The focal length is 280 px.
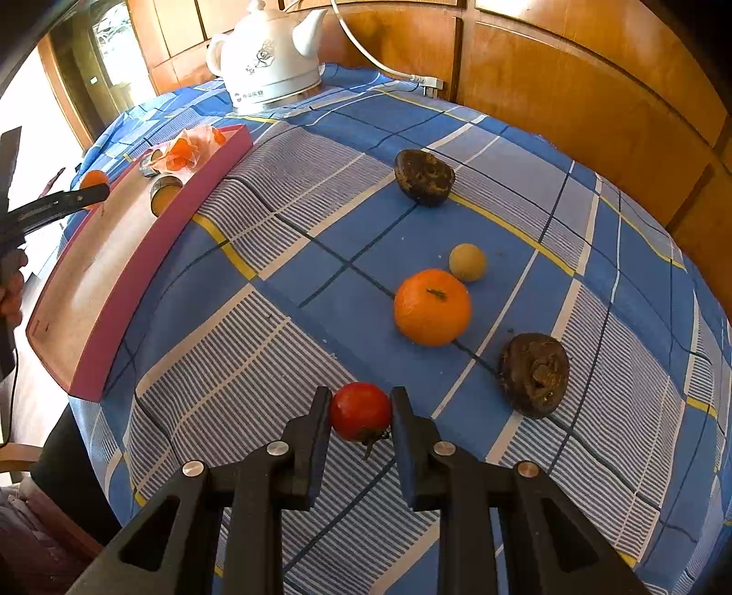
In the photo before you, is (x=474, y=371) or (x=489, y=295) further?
(x=489, y=295)

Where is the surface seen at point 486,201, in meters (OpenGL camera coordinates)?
(0.104, 0.097, -0.202)

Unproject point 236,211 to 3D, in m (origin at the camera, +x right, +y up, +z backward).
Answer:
(-0.094, 0.082, -0.189)

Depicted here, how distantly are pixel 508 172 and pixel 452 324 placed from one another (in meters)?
0.200

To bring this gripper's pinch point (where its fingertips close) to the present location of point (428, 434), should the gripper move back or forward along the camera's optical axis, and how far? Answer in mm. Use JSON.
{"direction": "back", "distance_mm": 43}

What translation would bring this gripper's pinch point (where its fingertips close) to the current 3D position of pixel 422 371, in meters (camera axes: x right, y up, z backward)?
(0.032, 0.009, -0.015)

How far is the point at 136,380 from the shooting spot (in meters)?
0.134

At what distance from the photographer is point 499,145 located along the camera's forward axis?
0.798 ft

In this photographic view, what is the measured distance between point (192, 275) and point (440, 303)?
0.505ft

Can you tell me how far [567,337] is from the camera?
0.148m

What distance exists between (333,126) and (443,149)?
122mm

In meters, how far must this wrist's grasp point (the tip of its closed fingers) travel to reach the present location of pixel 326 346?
0.037

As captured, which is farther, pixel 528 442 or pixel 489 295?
pixel 489 295

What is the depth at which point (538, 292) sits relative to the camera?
164 mm

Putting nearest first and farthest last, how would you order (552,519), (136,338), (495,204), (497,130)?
1. (552,519)
2. (136,338)
3. (495,204)
4. (497,130)

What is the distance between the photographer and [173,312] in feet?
0.499

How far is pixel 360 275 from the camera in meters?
0.173

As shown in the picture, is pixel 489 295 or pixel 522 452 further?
pixel 489 295

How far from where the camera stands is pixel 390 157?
0.747ft

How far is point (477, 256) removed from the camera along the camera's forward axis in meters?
0.156

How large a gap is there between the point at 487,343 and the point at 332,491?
0.116 metres

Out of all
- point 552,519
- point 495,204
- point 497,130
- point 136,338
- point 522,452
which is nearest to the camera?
point 552,519

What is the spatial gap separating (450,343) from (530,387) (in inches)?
2.03

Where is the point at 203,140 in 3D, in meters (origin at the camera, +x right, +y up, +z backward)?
(-0.164, 0.188, -0.217)

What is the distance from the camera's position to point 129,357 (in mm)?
148

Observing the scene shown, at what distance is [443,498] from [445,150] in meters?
0.283

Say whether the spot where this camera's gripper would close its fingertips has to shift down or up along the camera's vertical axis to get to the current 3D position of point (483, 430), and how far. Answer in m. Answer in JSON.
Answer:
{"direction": "down", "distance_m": 0.021}
